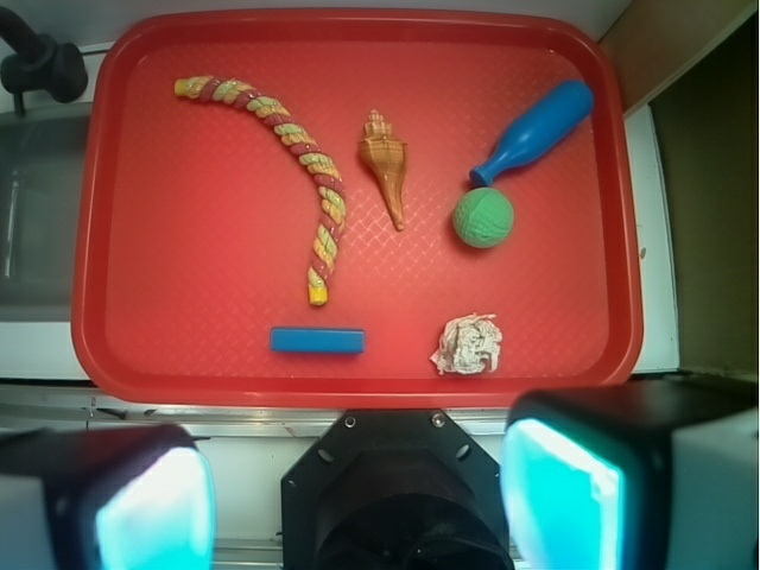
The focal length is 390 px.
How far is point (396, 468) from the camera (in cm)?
23.2
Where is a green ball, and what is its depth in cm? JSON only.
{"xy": [483, 216], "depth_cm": 26.2}
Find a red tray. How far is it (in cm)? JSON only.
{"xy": [132, 358], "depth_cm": 28.3}
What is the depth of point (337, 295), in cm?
29.0
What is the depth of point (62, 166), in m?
0.30
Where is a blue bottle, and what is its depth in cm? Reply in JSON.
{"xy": [534, 132], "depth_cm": 27.8}
